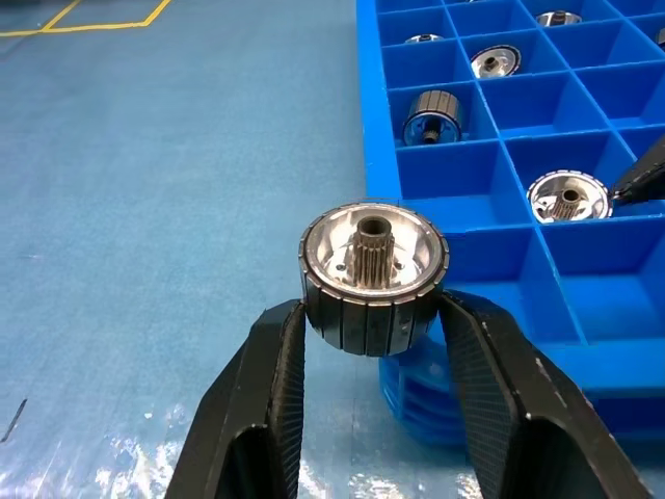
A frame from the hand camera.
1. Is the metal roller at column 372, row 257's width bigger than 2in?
no
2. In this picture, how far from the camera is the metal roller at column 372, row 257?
approximately 9.1cm
